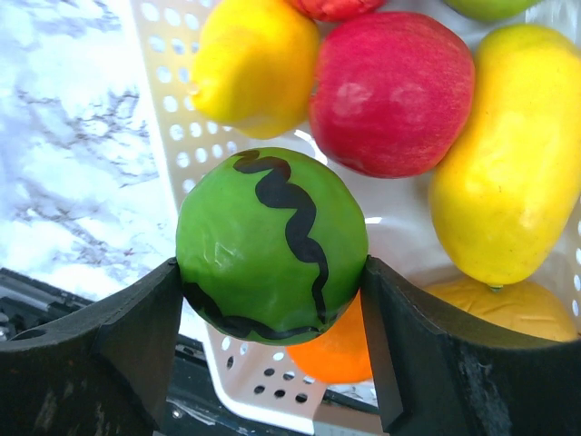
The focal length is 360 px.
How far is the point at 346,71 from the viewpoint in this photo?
0.472ft

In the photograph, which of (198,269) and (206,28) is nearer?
(198,269)

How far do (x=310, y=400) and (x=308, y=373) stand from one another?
2.2cm

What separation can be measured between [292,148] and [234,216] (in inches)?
5.44

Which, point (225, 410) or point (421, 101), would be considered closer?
point (421, 101)

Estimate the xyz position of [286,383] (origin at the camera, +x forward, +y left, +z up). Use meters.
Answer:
(0.229, 0.004, -0.106)

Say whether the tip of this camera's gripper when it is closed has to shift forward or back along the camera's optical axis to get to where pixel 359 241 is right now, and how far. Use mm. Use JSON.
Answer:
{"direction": "back", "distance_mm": 18}

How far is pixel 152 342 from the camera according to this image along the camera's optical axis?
0.100 meters

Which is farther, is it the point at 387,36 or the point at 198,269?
the point at 387,36

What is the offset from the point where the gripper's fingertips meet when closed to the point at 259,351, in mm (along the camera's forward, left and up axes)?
(106, 19, -75)

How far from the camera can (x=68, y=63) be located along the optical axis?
297mm

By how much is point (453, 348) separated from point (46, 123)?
39.0 centimetres

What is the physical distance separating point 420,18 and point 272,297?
4.99 inches

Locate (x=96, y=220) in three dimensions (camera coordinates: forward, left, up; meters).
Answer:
(0.346, 0.193, 0.000)

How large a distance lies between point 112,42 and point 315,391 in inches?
11.58

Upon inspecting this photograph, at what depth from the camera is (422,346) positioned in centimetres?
7.7

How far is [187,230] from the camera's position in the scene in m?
0.125

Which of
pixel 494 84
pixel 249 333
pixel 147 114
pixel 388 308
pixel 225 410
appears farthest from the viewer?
pixel 225 410

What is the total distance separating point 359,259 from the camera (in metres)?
0.131

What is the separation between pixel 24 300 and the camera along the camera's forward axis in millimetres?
448

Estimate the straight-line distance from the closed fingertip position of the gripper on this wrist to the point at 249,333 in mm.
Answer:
33

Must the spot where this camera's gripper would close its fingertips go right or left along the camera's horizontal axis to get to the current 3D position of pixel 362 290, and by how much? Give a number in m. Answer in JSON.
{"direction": "right", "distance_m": 0.034}

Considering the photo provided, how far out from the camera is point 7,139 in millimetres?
359

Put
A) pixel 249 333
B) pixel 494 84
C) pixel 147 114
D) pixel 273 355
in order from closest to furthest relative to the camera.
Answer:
1. pixel 249 333
2. pixel 494 84
3. pixel 147 114
4. pixel 273 355

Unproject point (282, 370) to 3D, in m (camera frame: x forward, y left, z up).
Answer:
(0.241, 0.007, -0.101)

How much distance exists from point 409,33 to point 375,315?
0.362 ft

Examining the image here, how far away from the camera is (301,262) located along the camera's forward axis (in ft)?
0.383
